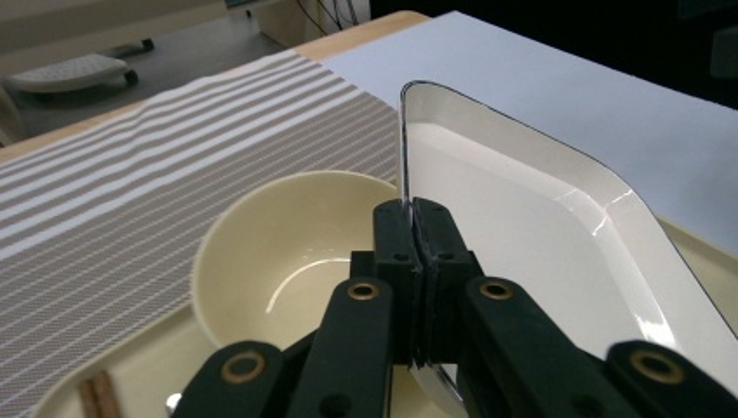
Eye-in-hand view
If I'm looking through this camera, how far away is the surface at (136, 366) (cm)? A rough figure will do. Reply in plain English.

It's 21 cm away.

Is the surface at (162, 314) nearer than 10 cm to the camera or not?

No.

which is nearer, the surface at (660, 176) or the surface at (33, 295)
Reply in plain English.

The surface at (33, 295) is nearer the lens.

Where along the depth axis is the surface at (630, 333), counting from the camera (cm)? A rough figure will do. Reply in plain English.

Somewhere near 14 cm.

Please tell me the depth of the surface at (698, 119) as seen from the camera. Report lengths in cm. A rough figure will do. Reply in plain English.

That's 37 cm.

